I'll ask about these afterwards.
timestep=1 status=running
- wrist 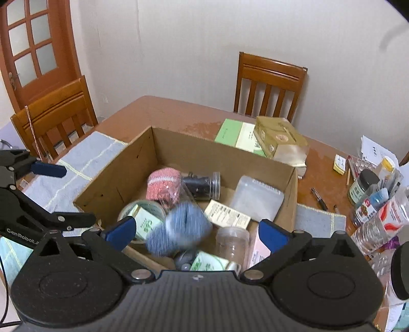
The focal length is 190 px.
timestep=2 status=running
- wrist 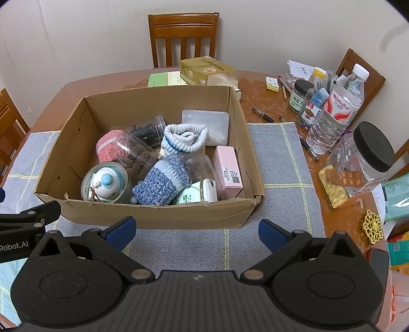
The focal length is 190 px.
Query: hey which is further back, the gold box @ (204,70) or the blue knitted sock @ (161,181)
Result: the gold box
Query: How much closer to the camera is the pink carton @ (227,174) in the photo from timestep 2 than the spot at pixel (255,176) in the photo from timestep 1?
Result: 0.048 m
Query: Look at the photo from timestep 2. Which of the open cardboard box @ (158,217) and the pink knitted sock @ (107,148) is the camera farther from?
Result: the pink knitted sock
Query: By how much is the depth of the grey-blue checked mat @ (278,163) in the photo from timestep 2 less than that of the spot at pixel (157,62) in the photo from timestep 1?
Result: 0.763 m
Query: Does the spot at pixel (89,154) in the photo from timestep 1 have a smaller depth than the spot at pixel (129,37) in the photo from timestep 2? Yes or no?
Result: yes
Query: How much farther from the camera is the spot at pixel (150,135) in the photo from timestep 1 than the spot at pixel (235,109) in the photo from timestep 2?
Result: 0.077 m
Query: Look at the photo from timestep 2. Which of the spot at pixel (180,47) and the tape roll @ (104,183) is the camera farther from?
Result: the spot at pixel (180,47)
